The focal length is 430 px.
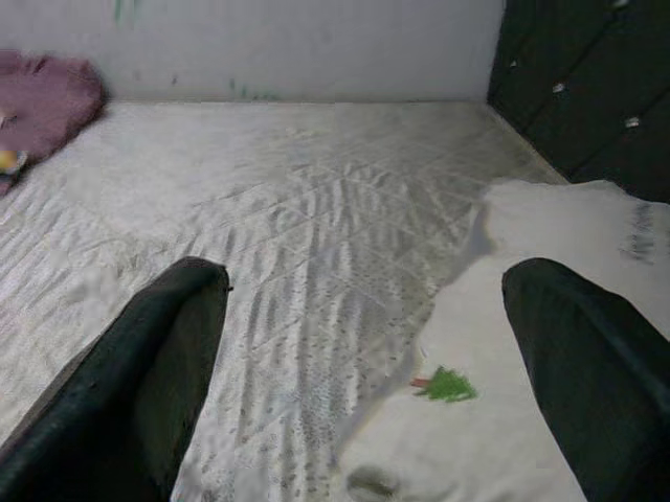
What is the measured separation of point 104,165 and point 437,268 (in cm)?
80.3

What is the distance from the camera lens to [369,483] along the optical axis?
35.9 cm

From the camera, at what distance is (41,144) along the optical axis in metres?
1.045

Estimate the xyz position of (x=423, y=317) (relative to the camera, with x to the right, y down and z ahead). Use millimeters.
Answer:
(128, 98, 610)

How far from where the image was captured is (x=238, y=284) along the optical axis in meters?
0.661

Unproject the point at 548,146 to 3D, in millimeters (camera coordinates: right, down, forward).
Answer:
(500, -238, 992)

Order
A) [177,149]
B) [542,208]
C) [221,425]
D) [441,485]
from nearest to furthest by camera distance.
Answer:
[441,485] → [221,425] → [542,208] → [177,149]

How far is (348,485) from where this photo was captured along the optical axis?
0.366 meters

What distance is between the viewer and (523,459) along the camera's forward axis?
1.023ft

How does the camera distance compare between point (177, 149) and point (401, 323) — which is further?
point (177, 149)

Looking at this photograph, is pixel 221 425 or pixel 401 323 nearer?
pixel 221 425

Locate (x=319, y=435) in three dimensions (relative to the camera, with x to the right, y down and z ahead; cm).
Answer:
(-1.5, 20.2, 46.3)

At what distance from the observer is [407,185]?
91.8cm

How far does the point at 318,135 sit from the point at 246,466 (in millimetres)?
883

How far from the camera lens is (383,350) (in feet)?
1.831

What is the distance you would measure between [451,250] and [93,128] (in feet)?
3.406

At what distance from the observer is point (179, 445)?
0.076 metres

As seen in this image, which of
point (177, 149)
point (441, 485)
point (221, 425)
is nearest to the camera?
point (441, 485)

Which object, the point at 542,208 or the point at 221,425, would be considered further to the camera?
the point at 542,208

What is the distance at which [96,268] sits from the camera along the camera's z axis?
70.0 centimetres

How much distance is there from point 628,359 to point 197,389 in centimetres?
7.5

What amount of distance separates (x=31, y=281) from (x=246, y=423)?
17.78 inches

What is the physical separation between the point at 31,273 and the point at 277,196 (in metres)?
0.444
